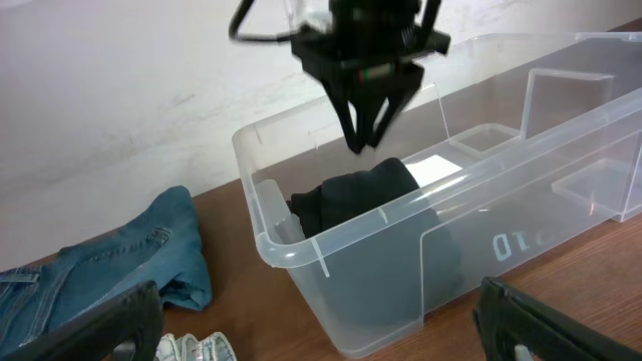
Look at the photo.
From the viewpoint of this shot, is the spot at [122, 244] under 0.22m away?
no
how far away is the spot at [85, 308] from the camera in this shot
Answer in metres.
0.348m
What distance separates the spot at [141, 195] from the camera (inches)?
23.2in
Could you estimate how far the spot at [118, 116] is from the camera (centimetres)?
52.7cm
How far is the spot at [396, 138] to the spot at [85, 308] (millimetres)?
441mm
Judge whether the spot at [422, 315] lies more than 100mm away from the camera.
yes
